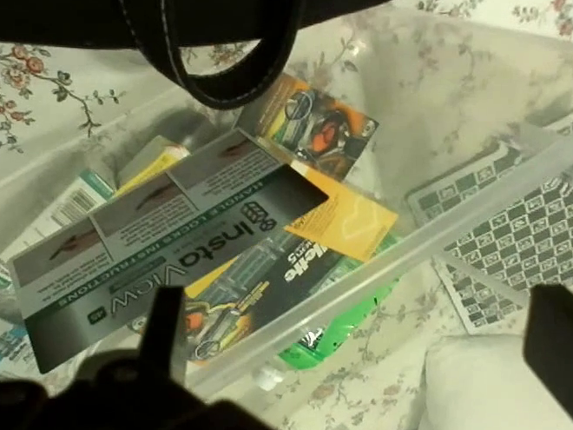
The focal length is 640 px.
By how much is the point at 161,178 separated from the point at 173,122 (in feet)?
0.388

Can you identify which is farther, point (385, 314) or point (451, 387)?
point (451, 387)

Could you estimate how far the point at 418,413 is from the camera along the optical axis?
921 mm

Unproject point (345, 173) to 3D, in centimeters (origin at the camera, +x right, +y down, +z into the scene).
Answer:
(5.1, -3.7, 56.7)

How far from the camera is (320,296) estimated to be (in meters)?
0.245

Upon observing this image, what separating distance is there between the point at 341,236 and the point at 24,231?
24.2 centimetres

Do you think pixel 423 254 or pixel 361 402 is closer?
pixel 423 254

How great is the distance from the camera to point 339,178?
56.7 centimetres

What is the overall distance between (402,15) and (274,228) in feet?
0.967

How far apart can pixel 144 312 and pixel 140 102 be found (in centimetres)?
20.8

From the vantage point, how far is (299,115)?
19.76 inches

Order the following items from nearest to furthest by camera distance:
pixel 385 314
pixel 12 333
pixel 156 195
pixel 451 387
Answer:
1. pixel 156 195
2. pixel 12 333
3. pixel 385 314
4. pixel 451 387

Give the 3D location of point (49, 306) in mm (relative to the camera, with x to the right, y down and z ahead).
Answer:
(-115, 44, 299)

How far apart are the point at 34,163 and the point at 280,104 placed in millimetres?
186

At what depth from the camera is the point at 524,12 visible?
0.592 meters

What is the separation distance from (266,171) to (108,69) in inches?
5.97

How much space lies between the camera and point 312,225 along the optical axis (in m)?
0.489

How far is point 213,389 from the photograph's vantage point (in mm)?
234

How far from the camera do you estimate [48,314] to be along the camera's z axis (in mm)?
295

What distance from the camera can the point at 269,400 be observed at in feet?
2.364

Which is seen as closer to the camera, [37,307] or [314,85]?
[37,307]

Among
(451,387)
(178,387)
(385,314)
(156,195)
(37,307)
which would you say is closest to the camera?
(178,387)

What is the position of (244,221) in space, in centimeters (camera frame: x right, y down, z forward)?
(-2.1, 0.3, 30.9)
